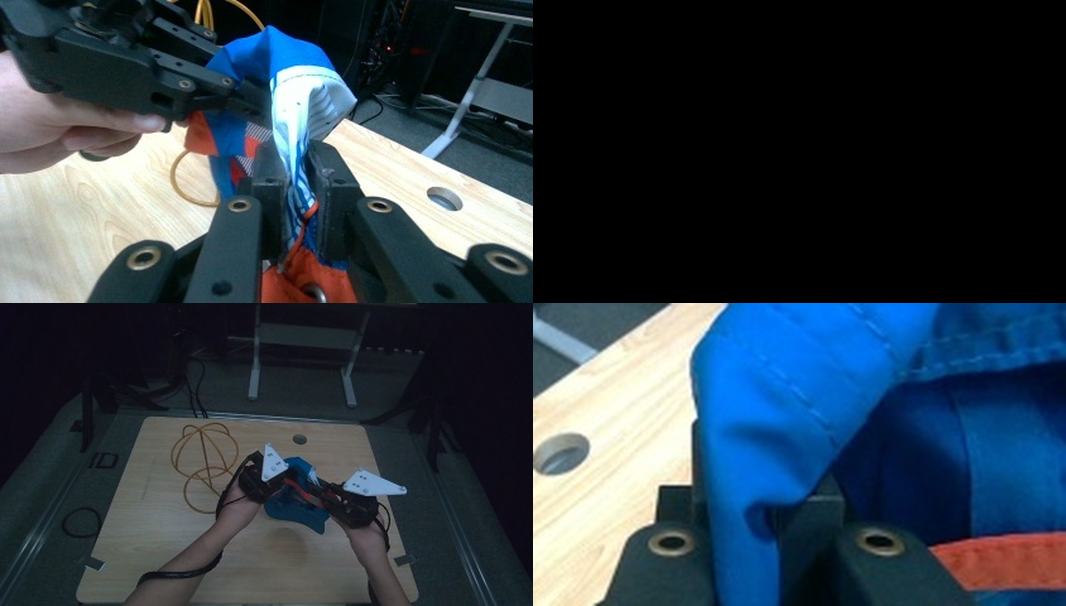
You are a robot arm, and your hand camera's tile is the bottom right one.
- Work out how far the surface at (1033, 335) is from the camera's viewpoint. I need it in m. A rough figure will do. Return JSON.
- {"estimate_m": 0.10}
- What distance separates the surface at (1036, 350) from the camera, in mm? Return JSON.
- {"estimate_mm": 95}
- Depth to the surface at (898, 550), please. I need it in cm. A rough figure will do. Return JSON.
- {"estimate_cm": 8}
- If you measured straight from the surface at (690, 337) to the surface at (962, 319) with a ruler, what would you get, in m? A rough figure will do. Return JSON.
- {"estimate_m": 0.47}
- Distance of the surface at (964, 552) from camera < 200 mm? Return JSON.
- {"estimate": true}
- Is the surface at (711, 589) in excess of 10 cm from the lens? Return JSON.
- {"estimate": false}
